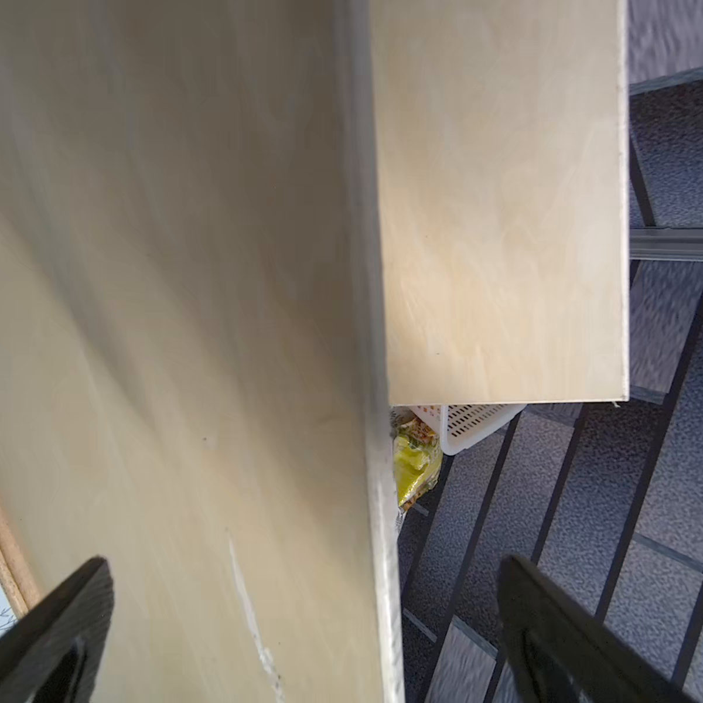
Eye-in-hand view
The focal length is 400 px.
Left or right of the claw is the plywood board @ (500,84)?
Right
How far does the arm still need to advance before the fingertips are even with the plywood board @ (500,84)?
0.127m
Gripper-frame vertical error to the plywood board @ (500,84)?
Up: 0.106m
